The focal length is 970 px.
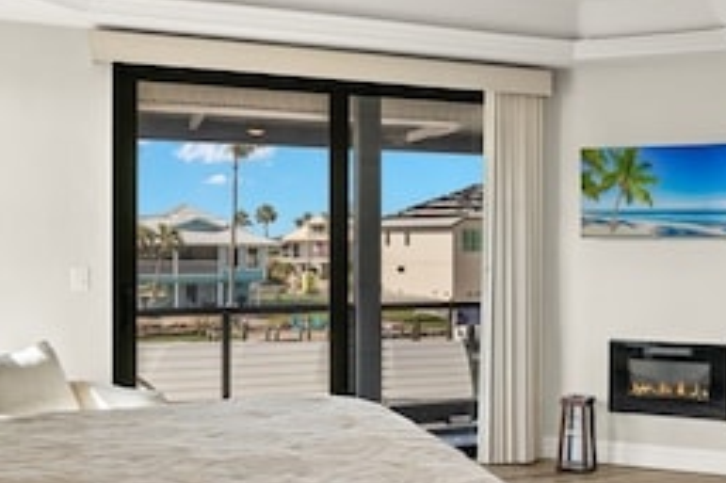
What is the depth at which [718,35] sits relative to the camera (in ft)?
16.9

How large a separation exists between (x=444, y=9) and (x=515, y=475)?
8.86 feet

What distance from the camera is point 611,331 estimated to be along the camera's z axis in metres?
5.78

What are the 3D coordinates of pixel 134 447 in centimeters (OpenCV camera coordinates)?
(-61, 57, 282)

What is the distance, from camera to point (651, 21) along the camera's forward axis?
5.44 metres

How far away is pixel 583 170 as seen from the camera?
19.0ft

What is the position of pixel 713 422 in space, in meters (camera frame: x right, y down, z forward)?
(2.08, 1.08, 5.46)

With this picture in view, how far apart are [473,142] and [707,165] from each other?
1497 millimetres

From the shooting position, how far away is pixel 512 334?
580 centimetres

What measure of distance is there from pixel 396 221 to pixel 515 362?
113 cm

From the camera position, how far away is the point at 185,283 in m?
5.62

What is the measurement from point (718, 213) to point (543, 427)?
1.72 metres

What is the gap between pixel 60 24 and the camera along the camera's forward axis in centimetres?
524

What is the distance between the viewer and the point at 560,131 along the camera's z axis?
5.96m

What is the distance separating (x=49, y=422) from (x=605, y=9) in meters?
3.84

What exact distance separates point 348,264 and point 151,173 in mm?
1191

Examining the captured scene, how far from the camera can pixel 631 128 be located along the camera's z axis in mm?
5741

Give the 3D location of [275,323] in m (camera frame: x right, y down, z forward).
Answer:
(-0.47, 0.47, 5.71)
